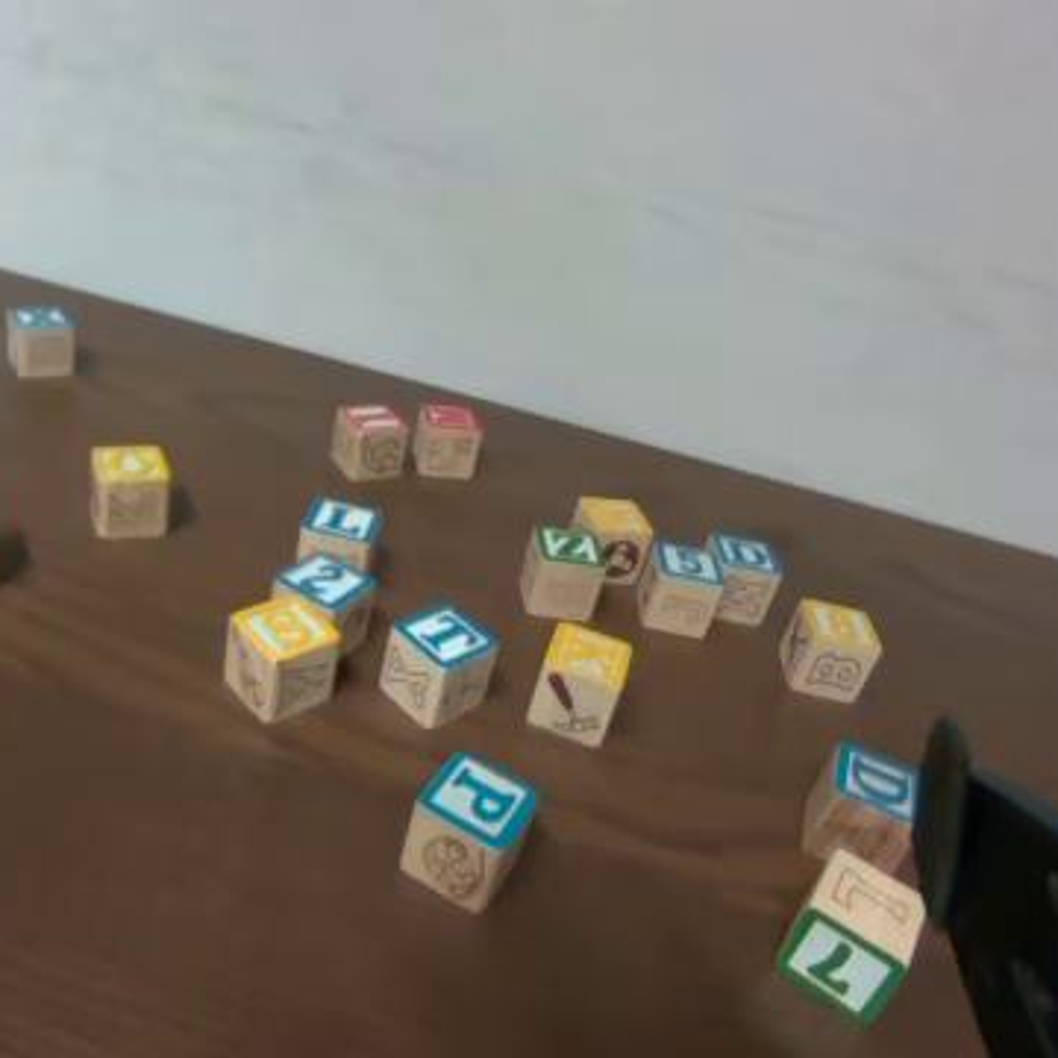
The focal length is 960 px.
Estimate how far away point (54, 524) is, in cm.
42.2
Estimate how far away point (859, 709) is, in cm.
42.2
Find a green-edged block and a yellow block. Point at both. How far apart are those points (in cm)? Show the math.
Green-edged block: pixel (836, 959), depth ~ 28.3 cm
Yellow block: pixel (589, 656), depth ~ 36.1 cm
Gap across the image ~ 10.1 cm
Depth gap = 36.1 - 28.3 = 7.8 cm
Total distance = sqrt(gap across the image**2 + depth gap**2) = sqrt(10.1**2 + 7.8**2) = 12.8 cm
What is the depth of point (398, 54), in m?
0.55
